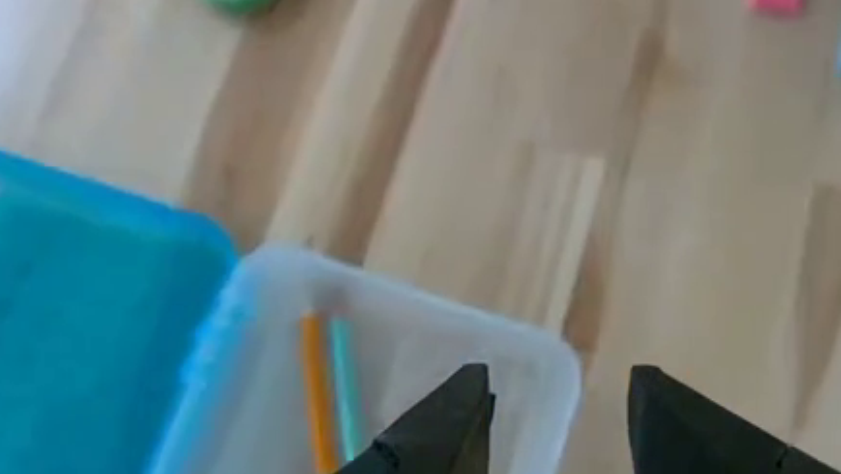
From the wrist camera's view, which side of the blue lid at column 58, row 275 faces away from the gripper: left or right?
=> left
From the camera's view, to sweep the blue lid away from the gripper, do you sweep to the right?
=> no
